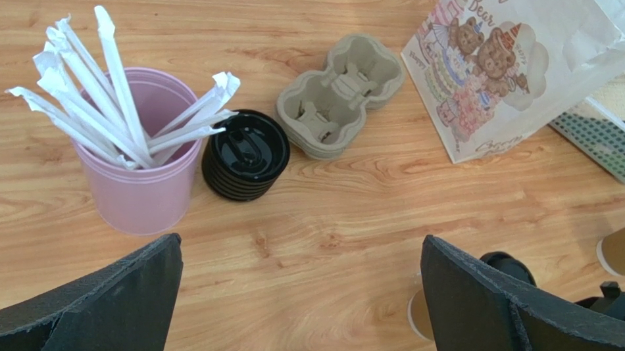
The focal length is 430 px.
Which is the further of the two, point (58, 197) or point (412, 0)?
point (412, 0)

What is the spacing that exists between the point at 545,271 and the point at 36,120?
704 millimetres

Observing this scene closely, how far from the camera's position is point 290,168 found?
1.842ft

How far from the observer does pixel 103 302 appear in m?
0.089

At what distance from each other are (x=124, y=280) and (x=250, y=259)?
401 mm

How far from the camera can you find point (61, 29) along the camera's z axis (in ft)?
1.021

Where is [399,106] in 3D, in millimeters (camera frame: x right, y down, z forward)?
(135, -107, 673)

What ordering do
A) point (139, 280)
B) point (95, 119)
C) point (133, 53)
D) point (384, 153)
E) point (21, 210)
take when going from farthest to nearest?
point (384, 153) > point (133, 53) > point (21, 210) > point (95, 119) > point (139, 280)

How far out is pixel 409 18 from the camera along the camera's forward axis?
2.534ft

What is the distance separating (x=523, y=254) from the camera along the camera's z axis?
62.5 centimetres

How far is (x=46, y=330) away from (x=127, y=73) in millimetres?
346

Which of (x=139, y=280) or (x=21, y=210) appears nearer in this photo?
(x=139, y=280)

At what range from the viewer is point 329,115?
22.89 inches

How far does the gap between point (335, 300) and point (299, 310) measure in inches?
1.89

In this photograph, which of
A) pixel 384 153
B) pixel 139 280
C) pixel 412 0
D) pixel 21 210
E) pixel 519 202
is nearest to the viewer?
pixel 139 280

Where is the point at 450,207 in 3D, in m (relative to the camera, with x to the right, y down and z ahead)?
(0.199, 0.046, 0.619)

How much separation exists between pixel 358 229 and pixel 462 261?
444 mm

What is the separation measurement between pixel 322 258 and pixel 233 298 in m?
0.119

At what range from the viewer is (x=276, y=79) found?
24.39 inches

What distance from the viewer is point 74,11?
1.841 feet

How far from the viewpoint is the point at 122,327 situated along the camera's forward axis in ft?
0.321

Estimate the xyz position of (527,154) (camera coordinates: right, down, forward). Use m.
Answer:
(0.359, -0.035, 0.719)

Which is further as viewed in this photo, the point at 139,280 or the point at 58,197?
the point at 58,197
